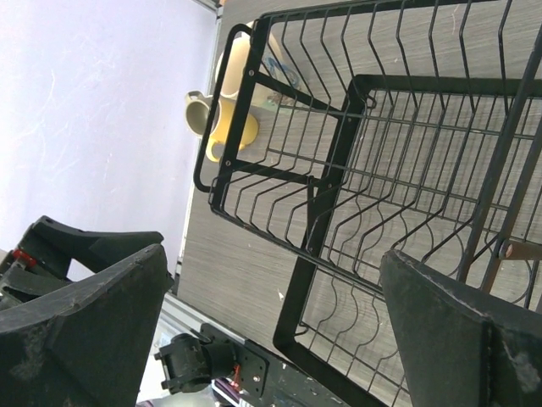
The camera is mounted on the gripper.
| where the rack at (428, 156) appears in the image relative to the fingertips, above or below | above |
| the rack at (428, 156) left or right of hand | right |
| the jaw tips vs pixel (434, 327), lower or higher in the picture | higher |
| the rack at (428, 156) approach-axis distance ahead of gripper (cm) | 26.2 |
